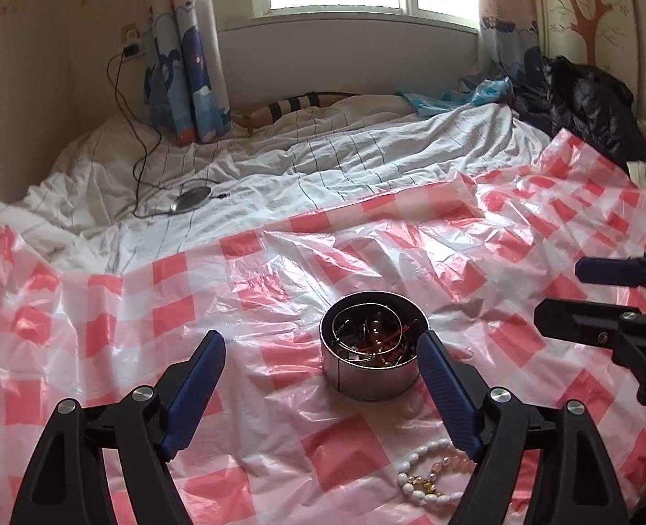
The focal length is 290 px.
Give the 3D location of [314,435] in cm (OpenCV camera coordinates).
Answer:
(-0.6, 14.2, 21.1)

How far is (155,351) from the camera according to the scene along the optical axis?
266 millimetres

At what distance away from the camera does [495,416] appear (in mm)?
65

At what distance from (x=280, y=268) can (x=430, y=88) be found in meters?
1.139

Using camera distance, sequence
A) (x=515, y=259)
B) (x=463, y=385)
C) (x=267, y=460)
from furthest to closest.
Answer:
(x=515, y=259), (x=267, y=460), (x=463, y=385)

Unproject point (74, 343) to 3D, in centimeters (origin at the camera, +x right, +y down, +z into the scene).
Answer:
(-30.4, 10.2, 25.4)

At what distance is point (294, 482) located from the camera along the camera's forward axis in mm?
182

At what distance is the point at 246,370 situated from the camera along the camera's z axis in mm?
256

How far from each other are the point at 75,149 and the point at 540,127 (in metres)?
1.453

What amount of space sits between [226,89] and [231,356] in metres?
0.964

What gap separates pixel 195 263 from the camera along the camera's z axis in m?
0.394

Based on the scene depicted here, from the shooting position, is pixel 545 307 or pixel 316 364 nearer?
pixel 545 307

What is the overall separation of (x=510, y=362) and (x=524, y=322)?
6.3 cm

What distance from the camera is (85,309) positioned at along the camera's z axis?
0.957ft

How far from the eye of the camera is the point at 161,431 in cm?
6.1

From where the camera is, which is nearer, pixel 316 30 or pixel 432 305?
pixel 432 305

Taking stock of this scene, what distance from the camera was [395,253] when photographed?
0.372m
